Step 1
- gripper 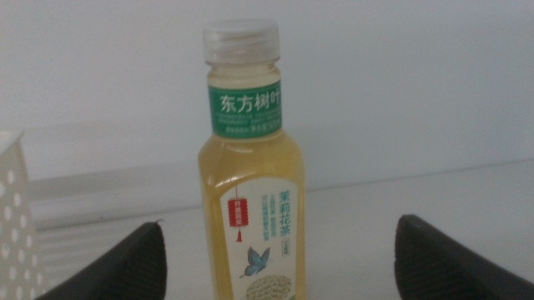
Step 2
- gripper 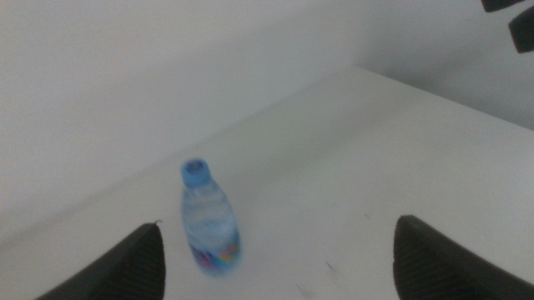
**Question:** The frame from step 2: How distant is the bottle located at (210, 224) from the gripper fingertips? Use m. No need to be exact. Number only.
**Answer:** 0.33

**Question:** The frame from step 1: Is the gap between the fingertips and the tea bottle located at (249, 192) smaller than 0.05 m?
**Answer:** no

